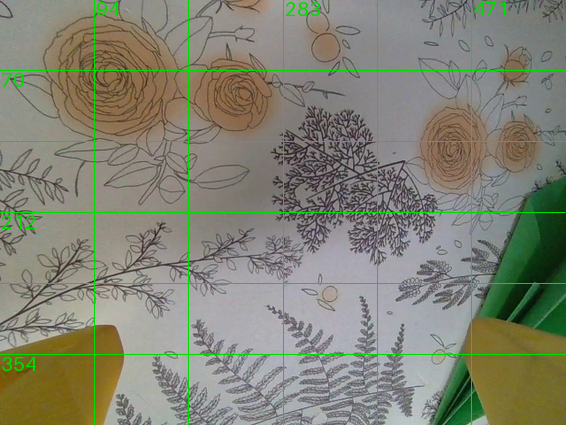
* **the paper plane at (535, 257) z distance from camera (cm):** 18.2
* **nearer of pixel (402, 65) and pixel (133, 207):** pixel (133, 207)
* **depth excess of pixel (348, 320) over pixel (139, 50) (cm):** 3.7
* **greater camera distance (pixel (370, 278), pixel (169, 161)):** pixel (370, 278)
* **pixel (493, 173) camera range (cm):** 17.3
